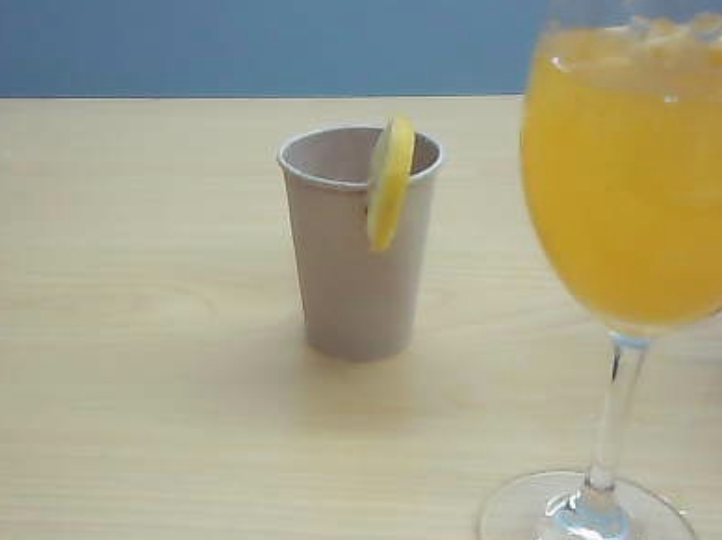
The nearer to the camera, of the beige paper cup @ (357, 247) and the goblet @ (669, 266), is the goblet.
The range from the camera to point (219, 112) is seventy-four centimetres.
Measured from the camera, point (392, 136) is thirty-two centimetres away.
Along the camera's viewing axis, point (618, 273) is twenty-two centimetres out.
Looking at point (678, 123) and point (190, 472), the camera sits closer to point (678, 123).
